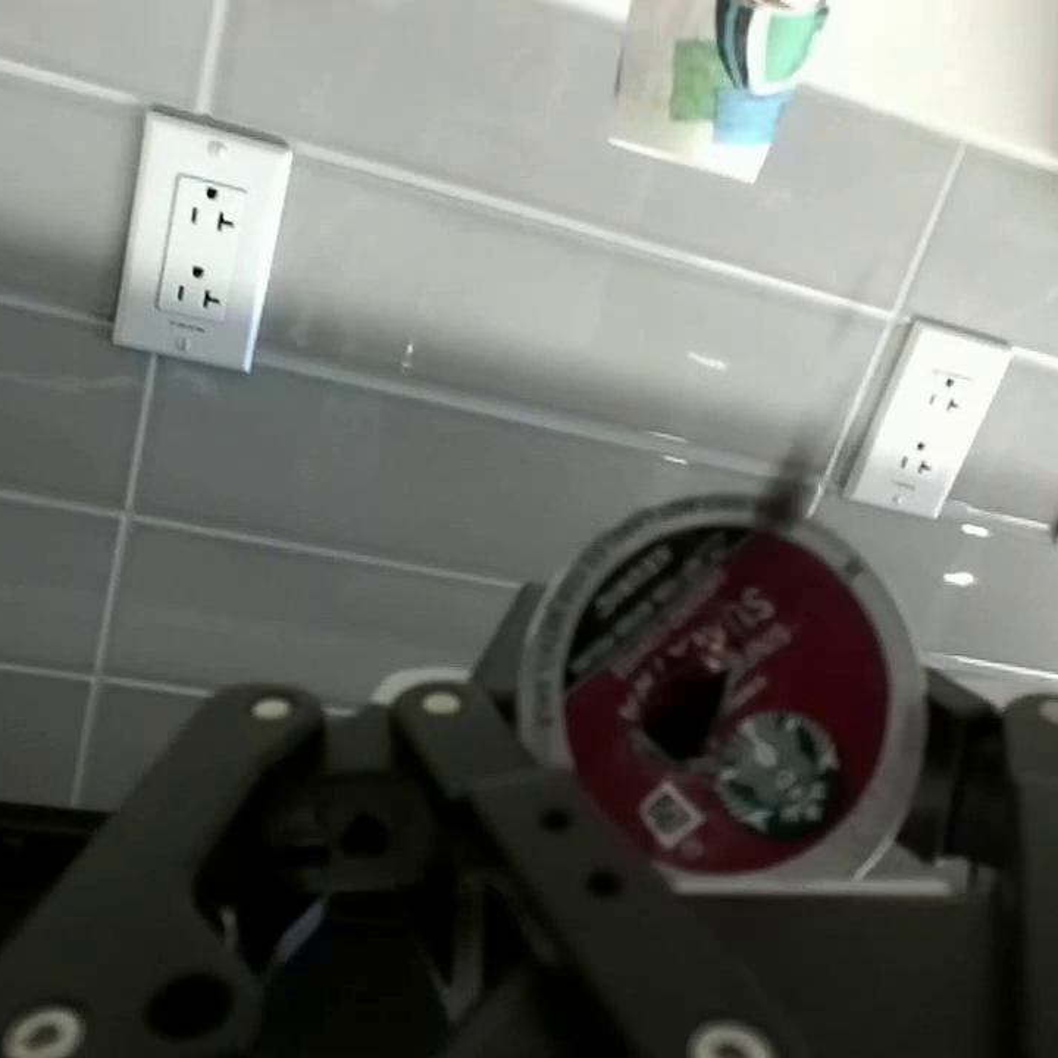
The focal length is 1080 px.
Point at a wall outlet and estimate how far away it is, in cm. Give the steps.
Position in the image: (949, 372)
Endpoints: (893, 509), (964, 333)
Span in the image = √((964 − 893)² + (509 − 333)²) = 190 px
Actual span ≈ 11.3 cm
Distance = focal length × actual span ÷ span in the image = 1080 × 11.3 ÷ 190 = 64.2 cm
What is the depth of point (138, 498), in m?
0.58
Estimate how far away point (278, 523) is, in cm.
60.3
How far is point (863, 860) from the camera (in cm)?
11.4
